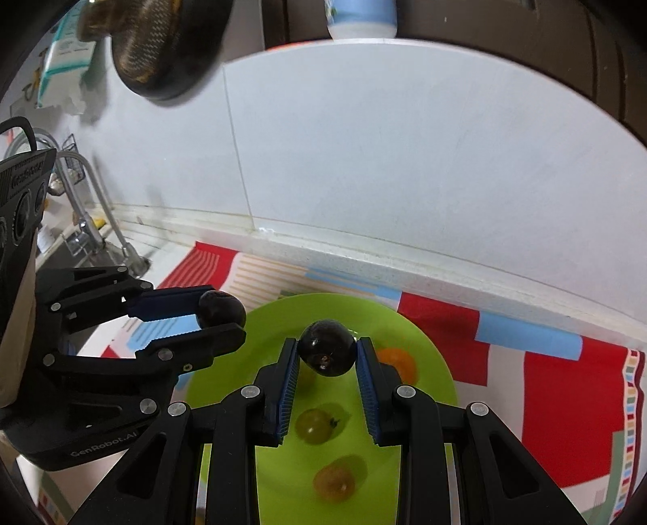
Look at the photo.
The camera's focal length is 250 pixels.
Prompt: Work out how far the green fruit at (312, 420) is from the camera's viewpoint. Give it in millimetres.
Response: about 151 millimetres

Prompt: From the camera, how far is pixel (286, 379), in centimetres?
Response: about 8.7 centimetres

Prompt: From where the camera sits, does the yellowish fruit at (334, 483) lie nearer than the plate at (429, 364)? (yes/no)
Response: yes

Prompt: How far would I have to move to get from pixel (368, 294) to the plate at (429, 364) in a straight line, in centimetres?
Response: about 9.3 centimetres

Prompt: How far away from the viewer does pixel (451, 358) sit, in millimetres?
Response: about 202 millimetres

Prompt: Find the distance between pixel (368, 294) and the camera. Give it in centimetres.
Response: about 24.7 centimetres

